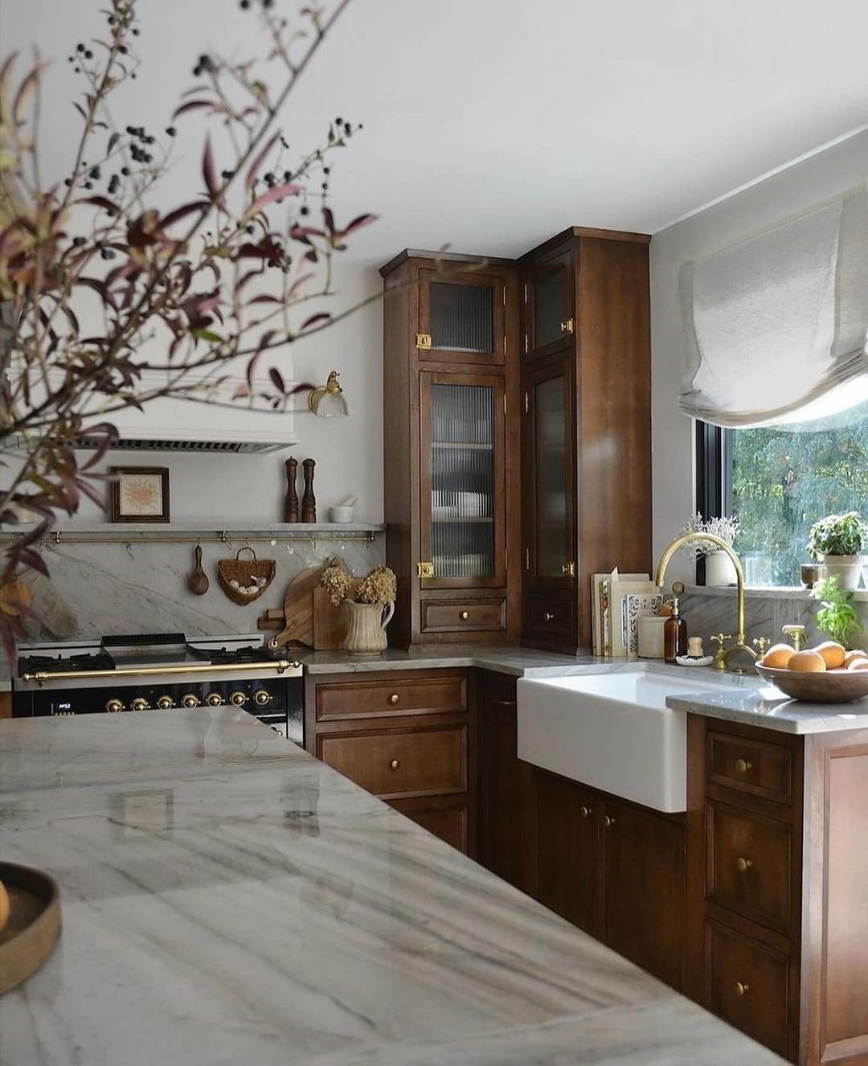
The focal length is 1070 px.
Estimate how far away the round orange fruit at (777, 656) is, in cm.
284.2
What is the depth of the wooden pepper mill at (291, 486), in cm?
461.7
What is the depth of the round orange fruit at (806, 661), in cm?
271.9
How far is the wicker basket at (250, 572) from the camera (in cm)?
455.1
